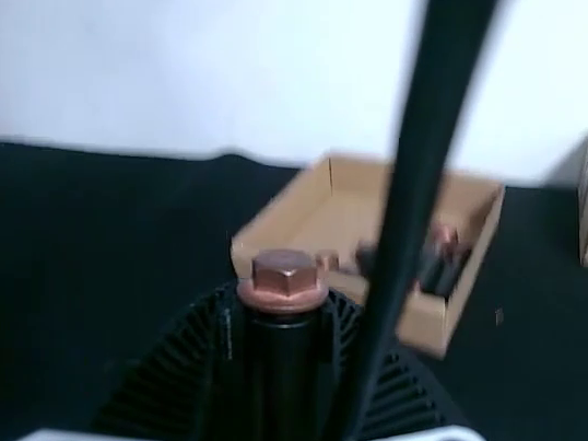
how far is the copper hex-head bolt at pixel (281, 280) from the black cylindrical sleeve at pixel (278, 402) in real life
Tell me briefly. Best guess: 3.1 centimeters.
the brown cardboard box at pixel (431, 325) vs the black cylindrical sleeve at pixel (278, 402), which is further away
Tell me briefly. Looks like the brown cardboard box.
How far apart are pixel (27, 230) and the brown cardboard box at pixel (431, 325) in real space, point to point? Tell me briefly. My estimate is 40.9 centimeters.
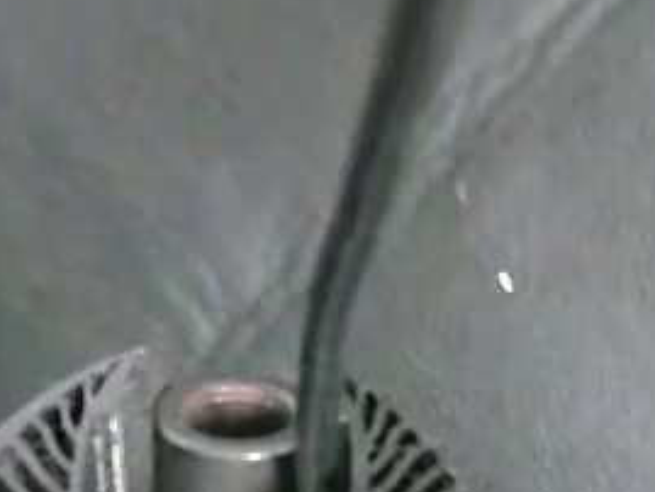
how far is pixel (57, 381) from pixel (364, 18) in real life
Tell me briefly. Best guess: 13.2 centimeters.
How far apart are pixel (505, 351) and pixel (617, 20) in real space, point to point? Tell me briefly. My estimate is 8.9 centimeters.
